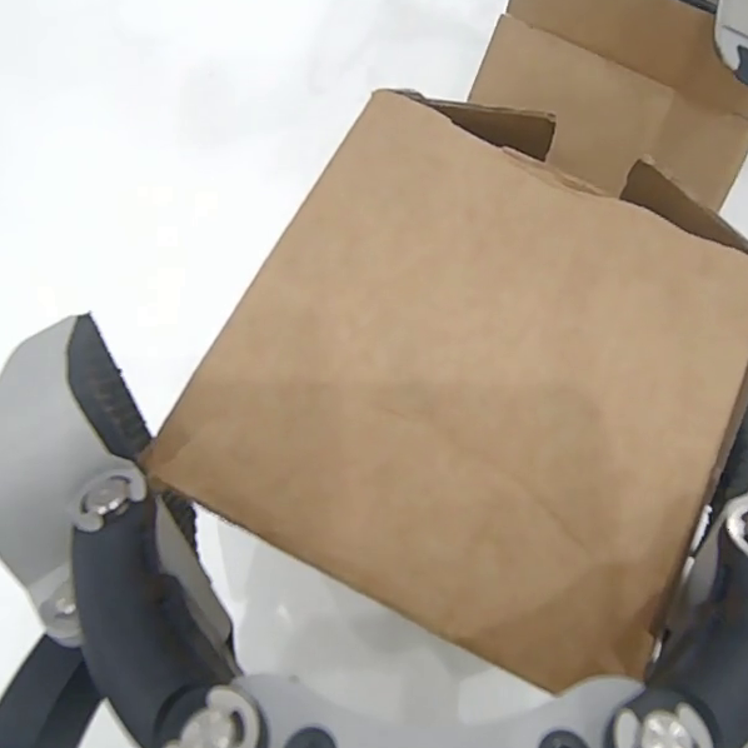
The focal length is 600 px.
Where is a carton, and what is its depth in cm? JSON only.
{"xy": [478, 404], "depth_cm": 9.4}
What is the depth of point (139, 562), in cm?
7.4
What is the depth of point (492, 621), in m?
0.085
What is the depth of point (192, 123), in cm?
20.3
